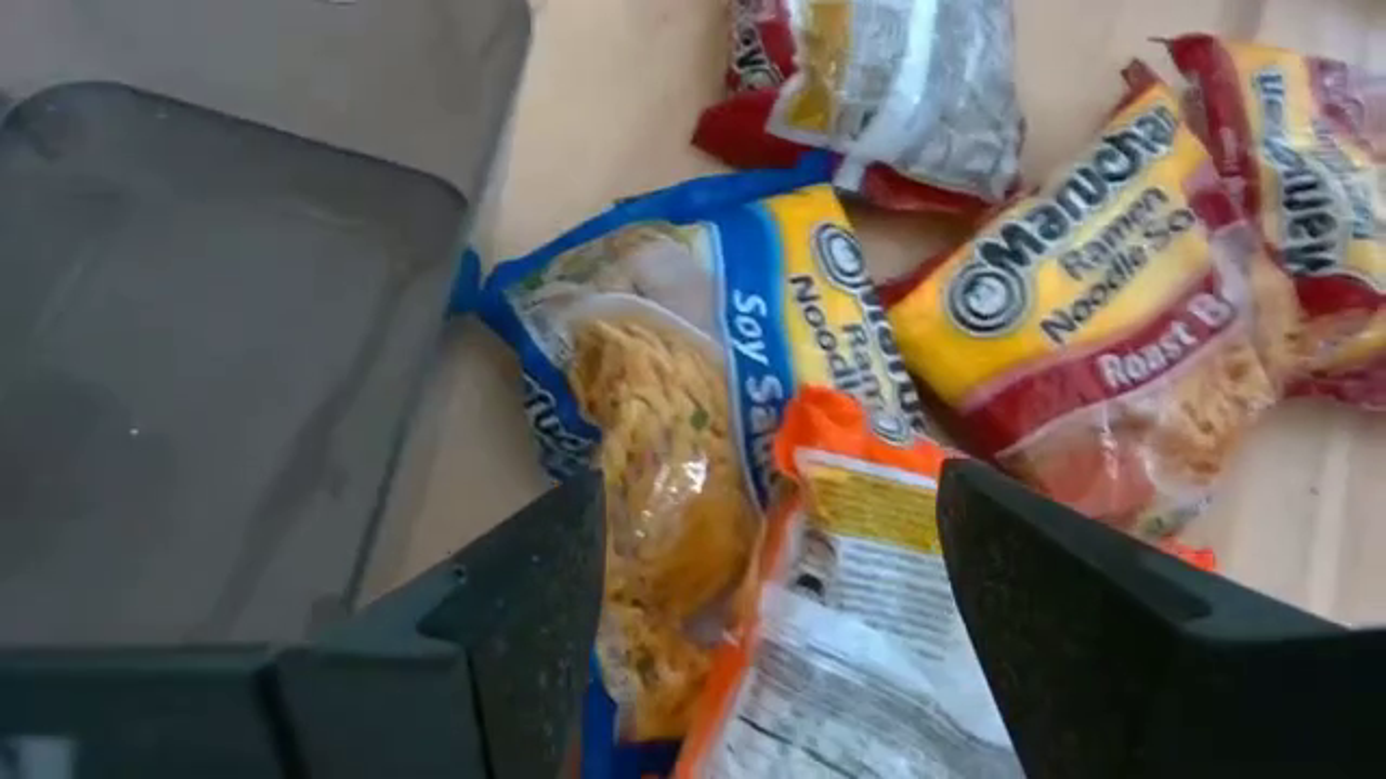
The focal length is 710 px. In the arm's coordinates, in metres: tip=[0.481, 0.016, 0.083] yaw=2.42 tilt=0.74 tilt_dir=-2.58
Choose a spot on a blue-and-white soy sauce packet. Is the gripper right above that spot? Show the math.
Blue-and-white soy sauce packet: pixel (674, 412)
Spot straight below the gripper: (679, 549)
Gap right in the picture ≈ -0.004 m
Gap up in the picture ≈ 0.029 m
Picture right, in the arm's axes = (cos(yaw), sin(yaw)) = (cos(2.42), sin(2.42)) = (-0.751, 0.661)
Picture up, in the arm's axes = (-sin(yaw), cos(yaw)) = (-0.661, -0.751)
Move = gap right × picture right + gap up × picture up = -0.004 × (-0.751, 0.661) + 0.029 × (-0.661, -0.751) = (-0.016, -0.024) m
New position = tip + move = (0.481, 0.016) + (-0.016, -0.024) = (0.465, -0.008) m
Distance to move = √((-0.016)² + (-0.024)²) = 0.029 m
Lined up (within 0.02 m)? 0.029 ≥ 0.02, so no
